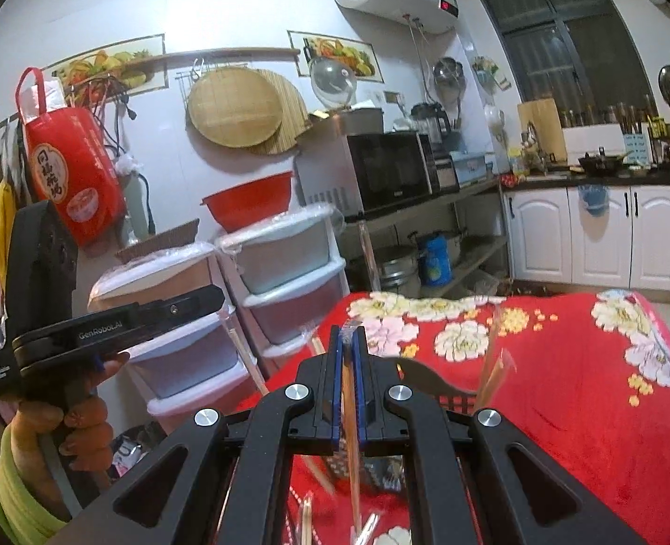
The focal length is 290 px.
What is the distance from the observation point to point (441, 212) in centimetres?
175.8

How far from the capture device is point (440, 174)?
1144 mm

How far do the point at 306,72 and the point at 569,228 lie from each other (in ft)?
5.339

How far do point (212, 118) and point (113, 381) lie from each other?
99.2 centimetres

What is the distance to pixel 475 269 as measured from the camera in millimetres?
1467

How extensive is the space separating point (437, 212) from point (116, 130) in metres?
1.757

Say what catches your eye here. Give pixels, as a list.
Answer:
- tabletop [585, 379]

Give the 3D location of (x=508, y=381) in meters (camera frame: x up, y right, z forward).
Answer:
(-0.166, 0.258, 0.354)

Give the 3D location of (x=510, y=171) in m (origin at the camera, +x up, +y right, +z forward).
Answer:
(0.769, 1.339, 1.812)

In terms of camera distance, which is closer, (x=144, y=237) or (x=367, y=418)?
(x=367, y=418)

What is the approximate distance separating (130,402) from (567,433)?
1.181 meters

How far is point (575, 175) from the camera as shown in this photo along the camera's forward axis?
1147 millimetres

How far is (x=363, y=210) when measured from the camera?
0.886m

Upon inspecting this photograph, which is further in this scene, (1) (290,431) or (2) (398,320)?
(2) (398,320)

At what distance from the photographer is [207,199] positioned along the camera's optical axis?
735 millimetres

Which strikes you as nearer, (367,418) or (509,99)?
(367,418)

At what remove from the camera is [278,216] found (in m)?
0.739

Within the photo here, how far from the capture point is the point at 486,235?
166.1cm
